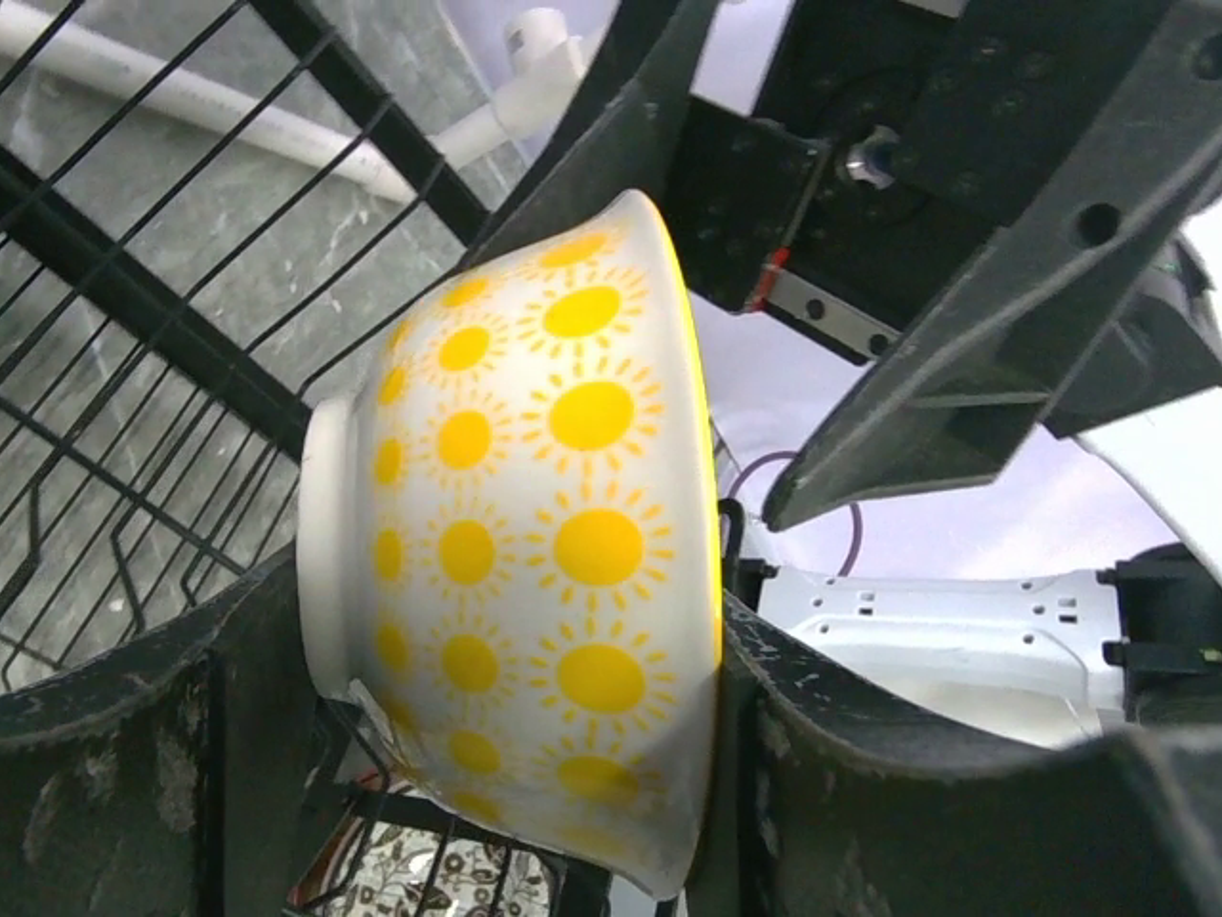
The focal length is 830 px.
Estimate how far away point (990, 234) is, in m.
0.20
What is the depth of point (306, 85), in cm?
54.4
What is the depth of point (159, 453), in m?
0.43
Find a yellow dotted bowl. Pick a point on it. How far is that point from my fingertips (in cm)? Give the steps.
Where the fingertips would meet: at (494, 561), depth ≈ 14.9 cm
Yellow dotted bowl: at (505, 553), depth ≈ 10.3 cm
Forward = object depth - fingertip depth = 10.3 - 14.9 = -4.6 cm
Right of the fingertips ≈ 0.3 cm
Down from the fingertips ≈ -0.6 cm
Distance = √(forward² + right² + down²) = √((-4.6)² + 0.3² + (-0.6)²) = 4.6 cm
